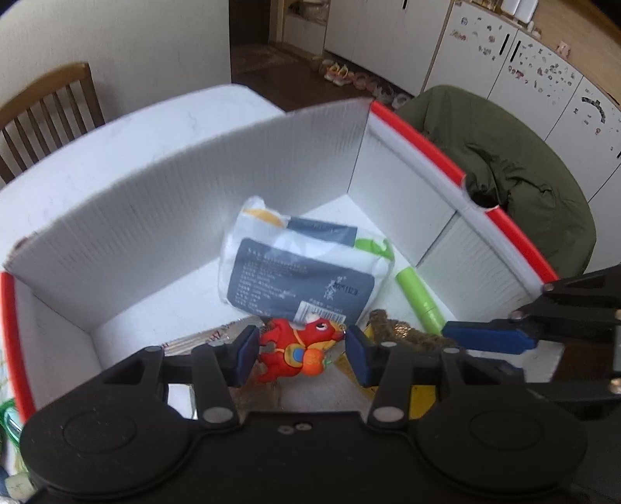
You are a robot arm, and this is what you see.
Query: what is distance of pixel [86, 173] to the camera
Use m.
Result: about 0.276 m
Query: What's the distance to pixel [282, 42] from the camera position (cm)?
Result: about 224.5 cm
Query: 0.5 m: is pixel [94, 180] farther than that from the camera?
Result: no
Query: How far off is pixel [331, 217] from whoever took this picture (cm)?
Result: about 26.7 cm
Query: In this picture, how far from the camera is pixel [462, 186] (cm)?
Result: about 16.3 cm
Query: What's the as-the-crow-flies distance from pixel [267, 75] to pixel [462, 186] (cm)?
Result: about 231.1 cm
